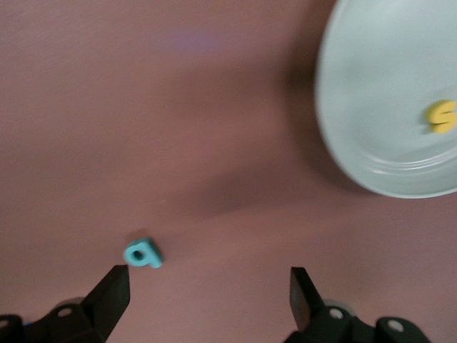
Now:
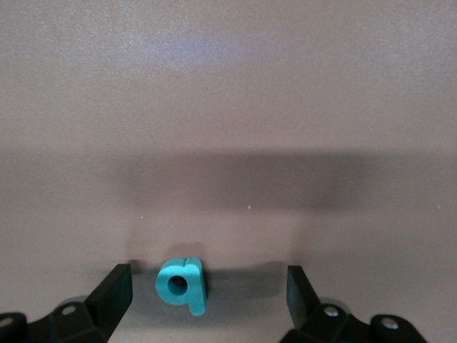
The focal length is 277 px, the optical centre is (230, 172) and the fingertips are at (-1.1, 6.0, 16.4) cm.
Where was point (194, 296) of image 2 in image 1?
[151, 259]
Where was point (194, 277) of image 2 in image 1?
[146, 249]
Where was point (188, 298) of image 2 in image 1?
[147, 260]
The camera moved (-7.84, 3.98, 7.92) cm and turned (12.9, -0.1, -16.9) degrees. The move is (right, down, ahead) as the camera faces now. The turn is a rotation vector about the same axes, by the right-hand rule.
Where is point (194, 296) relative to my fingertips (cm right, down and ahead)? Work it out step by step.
In image 1: (151, 259)
Lens distortion: small
Corrected for the turn = (151, 259) rotated by (-12.9, 0.1, 16.9) degrees = (111, 302)
Parallax in x = 111 − 194 = -83 px
Pixels from centre = 111 − 230 = -119 px
Depth = (focal length × move right − pixels from centre × move ahead) / parallax = (277 × (-7.84) − (-119) × 7.92) / (-83) = (-2171.68 − (-942.48)) / (-83) = -1229.2 / (-83) = 14.8 cm
Right of the camera = (x − centre x) × depth / focal length = (194 − 230) × 14.8 / 277 = -1.9 cm
Down from the camera = (y − centre y) × depth / focal length = (296 − 172) × 14.8 / 277 = 6.6 cm
From the fingertips = (right, down, depth) − fingertips = (-1.9, 6.6, 14.8) − (-1.1, 6.0, 16.4) = (-0.8, 0.6, -1.6) cm
Between the fingers? yes
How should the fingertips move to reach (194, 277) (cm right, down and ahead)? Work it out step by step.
In image 1: (146, 249)
Lens distortion: small
Corrected for the turn = (146, 249) rotated by (-12.9, 0.1, 16.9) degrees = (110, 289)
Parallax in x = 110 − 194 = -84 px
Pixels from centre = 110 − 230 = -120 px
Depth = (focal length × move right − pixels from centre × move ahead) / parallax = (277 × (-7.84) − (-120) × 7.92) / (-84) = (-2171.68 − (-950.4)) / (-84) = -1221.28 / (-84) = 14.5 cm
Right of the camera = (x − centre x) × depth / focal length = (194 − 230) × 14.5 / 277 = -1.9 cm
Down from the camera = (y − centre y) × depth / focal length = (277 − 172) × 14.5 / 277 = 5.5 cm
From the fingertips = (right, down, depth) − fingertips = (-1.9, 5.5, 14.5) − (-1.1, 6.0, 16.4) = (-0.8, -0.5, -1.9) cm
Between the fingers? yes
